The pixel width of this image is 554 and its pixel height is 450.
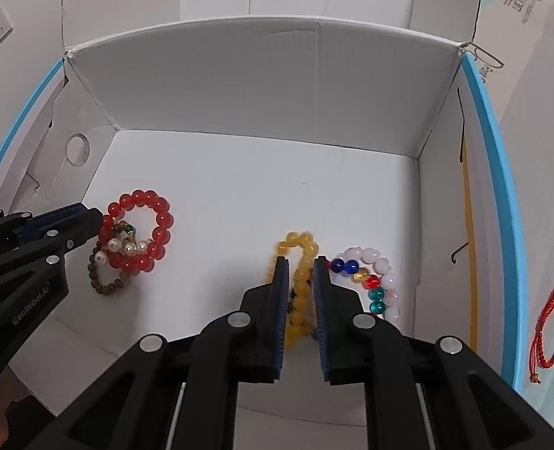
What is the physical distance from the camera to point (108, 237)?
0.707 ft

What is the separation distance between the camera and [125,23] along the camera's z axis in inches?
9.25

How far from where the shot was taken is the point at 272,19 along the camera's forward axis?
13.9 cm

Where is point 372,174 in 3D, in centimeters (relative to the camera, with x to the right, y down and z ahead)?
(7.9, -4.1, 22.2)

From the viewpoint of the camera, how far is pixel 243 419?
0.547ft

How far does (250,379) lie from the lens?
0.235 ft

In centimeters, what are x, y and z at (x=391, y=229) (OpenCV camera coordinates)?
(8.7, 0.4, 20.3)

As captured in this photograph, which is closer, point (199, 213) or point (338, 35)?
point (338, 35)

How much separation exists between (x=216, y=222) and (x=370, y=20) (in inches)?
12.74

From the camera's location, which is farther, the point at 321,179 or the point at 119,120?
the point at 119,120

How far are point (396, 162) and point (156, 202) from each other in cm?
20.9

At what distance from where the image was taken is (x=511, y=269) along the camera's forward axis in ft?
0.248

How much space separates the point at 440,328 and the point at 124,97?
1.043 ft

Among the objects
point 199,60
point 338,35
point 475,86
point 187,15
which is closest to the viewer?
point 475,86

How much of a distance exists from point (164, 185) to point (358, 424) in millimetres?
250

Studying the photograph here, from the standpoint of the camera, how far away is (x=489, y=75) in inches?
10.58

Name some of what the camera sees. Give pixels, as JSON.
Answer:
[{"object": "yellow bracelet", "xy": [301, 288]}, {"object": "brown bead bracelet", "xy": [99, 280]}, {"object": "pearl bracelet", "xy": [120, 248]}]

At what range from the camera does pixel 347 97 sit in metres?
0.183
